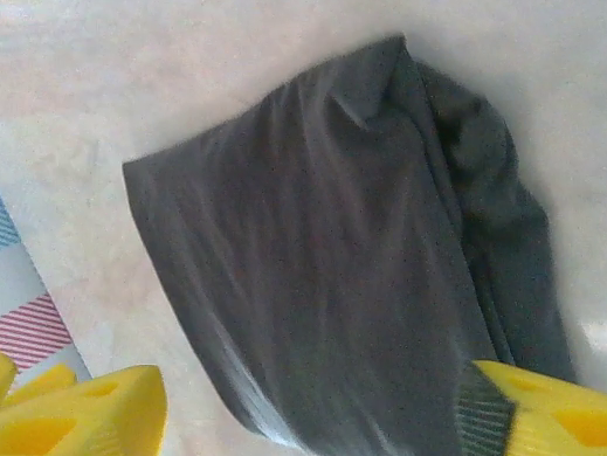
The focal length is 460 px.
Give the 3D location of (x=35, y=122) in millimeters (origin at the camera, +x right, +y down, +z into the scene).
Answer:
(-264, -104, 446)

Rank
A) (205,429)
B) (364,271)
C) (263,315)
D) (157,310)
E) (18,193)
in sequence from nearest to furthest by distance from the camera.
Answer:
(364,271) < (263,315) < (157,310) < (205,429) < (18,193)

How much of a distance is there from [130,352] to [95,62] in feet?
1.113

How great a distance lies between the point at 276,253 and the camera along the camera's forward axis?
0.246 metres

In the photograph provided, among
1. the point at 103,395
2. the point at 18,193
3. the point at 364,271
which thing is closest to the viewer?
the point at 103,395

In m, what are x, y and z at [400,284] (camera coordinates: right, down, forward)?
(0.041, 0.024, 0.194)

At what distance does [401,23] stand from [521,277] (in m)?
0.115

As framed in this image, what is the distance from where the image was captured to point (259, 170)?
0.240 meters

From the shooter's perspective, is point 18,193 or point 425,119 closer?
point 425,119

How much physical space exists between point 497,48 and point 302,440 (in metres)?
0.223

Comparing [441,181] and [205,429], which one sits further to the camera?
[205,429]

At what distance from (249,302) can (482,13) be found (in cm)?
18.6

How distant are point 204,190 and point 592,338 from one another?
204 millimetres

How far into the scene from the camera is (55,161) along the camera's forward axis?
45.5cm

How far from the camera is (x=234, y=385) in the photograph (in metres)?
0.323

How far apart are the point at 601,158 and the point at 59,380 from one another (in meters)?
0.306

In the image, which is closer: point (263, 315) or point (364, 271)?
point (364, 271)

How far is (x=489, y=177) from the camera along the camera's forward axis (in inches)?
6.68

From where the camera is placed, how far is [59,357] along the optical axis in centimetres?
69.7

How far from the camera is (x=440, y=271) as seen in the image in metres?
0.180

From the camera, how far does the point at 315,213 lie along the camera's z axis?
0.226 metres

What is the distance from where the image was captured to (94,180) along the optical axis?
0.418 m

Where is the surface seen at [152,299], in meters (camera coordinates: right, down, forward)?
(-0.145, 0.069, 0.443)
